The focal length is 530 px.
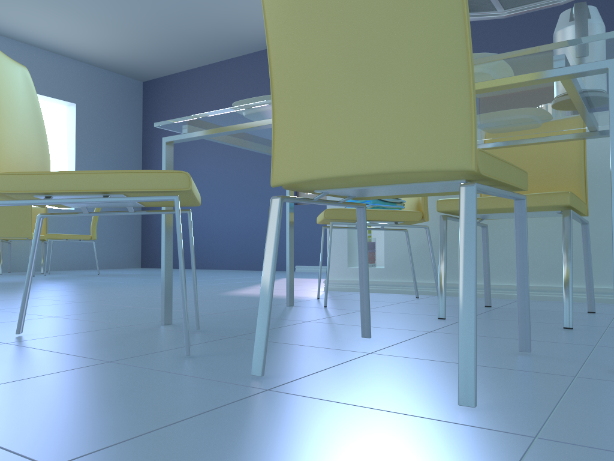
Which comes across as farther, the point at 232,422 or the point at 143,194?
the point at 143,194

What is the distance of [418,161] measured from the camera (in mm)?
797

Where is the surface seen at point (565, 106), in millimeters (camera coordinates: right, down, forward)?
(653, -313, 1343)

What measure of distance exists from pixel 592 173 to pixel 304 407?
1963 mm

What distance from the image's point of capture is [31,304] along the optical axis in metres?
2.20

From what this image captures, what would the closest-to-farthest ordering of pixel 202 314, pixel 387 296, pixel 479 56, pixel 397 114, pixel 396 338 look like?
pixel 397 114
pixel 479 56
pixel 396 338
pixel 202 314
pixel 387 296

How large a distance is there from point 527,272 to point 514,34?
4.07 meters

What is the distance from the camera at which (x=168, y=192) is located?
3.62 feet

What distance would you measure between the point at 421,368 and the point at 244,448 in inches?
19.0

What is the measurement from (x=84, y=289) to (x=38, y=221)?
1.81m

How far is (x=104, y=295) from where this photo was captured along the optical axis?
2.65 m

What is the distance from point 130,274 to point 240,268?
142cm

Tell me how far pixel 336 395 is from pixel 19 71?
112cm

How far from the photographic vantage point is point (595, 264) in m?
2.20

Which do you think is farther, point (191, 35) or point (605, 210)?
point (191, 35)

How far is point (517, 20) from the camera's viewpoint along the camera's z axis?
14.8ft

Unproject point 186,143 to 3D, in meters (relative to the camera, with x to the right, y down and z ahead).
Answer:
(-1.51, -1.09, 6.67)

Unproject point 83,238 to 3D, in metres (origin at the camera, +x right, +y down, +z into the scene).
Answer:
(-2.08, 0.07, 4.95)

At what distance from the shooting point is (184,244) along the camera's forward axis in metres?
6.63

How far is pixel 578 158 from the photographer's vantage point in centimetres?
180

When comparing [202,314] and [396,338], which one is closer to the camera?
[396,338]

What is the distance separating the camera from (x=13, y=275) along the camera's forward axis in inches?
196

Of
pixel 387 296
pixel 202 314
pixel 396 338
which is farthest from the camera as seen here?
pixel 387 296
